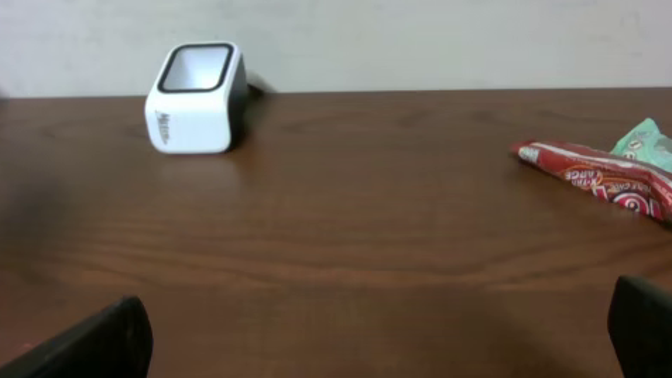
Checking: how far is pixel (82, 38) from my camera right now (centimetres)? 60.8 cm
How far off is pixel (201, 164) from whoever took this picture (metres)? 0.483 m
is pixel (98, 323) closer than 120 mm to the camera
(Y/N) Y
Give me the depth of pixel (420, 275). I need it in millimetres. 329 mm
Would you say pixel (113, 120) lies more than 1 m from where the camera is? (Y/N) N
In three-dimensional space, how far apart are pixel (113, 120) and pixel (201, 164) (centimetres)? 18.6 cm
